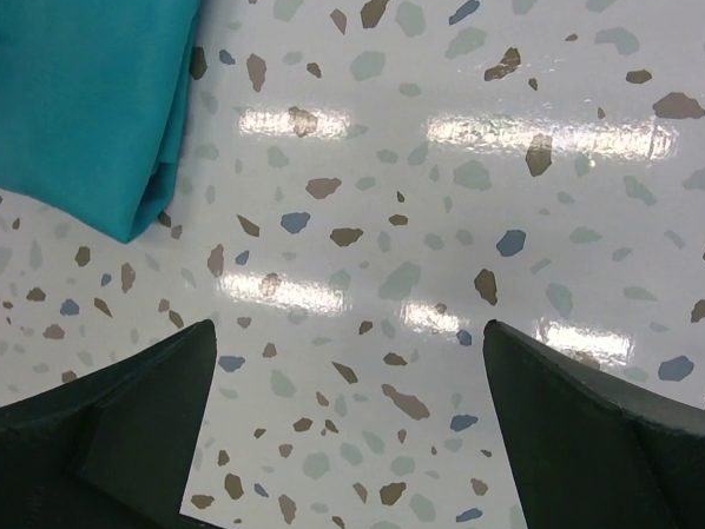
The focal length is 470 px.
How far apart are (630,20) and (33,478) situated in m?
0.267

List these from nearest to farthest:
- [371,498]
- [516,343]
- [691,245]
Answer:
[516,343] < [691,245] < [371,498]

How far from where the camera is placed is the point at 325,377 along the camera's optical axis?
280mm

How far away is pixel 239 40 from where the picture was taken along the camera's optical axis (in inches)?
10.56

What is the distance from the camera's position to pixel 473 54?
0.233 metres

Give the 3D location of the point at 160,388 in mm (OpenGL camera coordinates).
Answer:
(-44, -29, -106)

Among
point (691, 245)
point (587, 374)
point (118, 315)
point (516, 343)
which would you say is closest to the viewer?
point (587, 374)

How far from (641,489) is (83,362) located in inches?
14.28

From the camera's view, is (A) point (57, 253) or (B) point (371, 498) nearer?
(B) point (371, 498)

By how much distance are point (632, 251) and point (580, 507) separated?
0.175 meters

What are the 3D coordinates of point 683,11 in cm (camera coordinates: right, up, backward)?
(14.6, 11.2, -20.6)

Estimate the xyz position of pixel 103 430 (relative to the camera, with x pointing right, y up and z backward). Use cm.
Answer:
(-4.4, -3.0, -8.1)

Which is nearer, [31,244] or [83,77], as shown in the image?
[83,77]

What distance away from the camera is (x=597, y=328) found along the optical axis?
232 millimetres

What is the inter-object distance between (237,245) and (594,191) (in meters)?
0.200

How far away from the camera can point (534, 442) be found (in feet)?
0.349

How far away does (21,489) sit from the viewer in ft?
0.201

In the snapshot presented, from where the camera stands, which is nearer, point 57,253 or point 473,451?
point 473,451

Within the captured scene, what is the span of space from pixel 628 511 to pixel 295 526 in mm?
279

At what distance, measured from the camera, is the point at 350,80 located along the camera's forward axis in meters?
0.253

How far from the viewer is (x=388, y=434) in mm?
273

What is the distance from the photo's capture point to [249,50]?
0.267 meters

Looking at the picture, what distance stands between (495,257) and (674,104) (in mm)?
105
